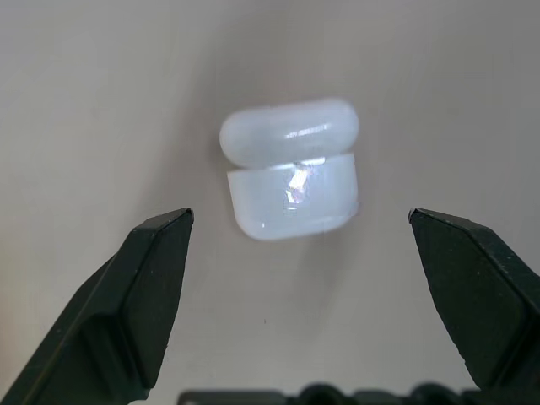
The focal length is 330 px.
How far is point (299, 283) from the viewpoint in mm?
146

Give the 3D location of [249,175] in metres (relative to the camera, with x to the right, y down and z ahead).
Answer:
(-0.008, -0.010, 0.123)

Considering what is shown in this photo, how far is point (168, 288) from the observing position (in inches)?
3.09

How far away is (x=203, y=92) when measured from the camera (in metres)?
0.135

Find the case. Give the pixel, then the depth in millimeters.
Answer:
[291, 179], 122 millimeters

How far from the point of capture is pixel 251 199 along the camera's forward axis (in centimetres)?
12.5

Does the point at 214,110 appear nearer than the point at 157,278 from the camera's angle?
No

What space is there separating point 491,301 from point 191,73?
0.125 m

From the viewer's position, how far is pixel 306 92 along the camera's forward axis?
13.8cm

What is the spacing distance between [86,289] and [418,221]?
8.8 cm

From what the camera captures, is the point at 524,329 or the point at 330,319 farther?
the point at 330,319

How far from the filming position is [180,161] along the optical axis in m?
0.136

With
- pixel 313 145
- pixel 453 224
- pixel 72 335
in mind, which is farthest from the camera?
pixel 313 145

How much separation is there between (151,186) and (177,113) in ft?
0.103

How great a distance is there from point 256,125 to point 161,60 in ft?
0.166

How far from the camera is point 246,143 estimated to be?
0.387 feet

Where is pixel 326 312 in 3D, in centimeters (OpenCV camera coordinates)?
(2.6, 4.9, 14.8)

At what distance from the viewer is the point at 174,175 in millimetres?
136
